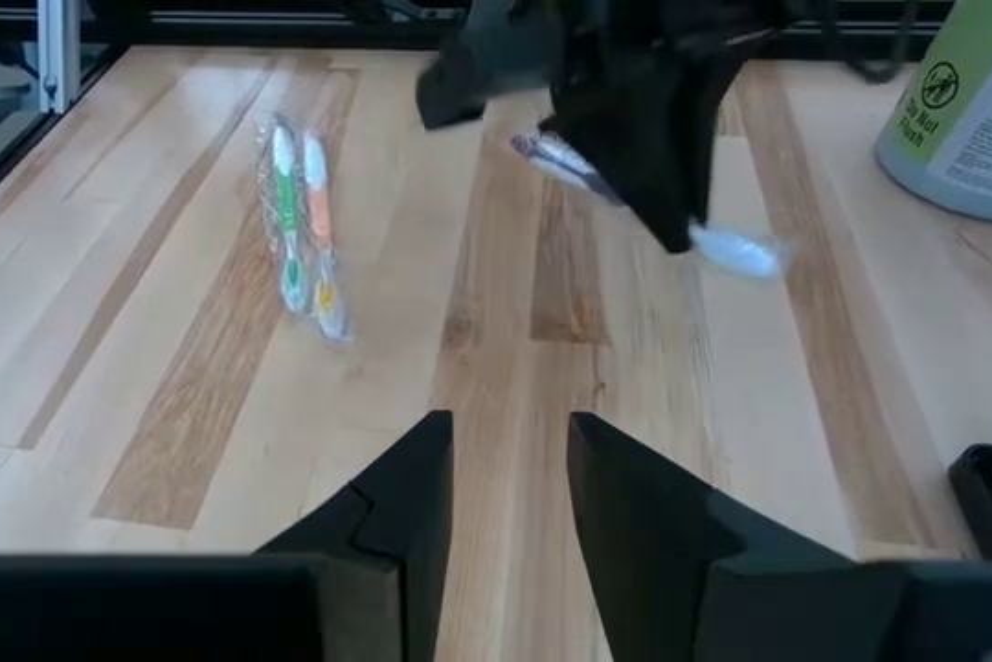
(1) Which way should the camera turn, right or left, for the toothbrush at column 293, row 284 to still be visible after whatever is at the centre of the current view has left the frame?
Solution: left
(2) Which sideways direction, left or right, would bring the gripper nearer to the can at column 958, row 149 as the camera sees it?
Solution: right
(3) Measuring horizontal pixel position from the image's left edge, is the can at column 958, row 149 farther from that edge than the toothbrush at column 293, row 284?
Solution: yes
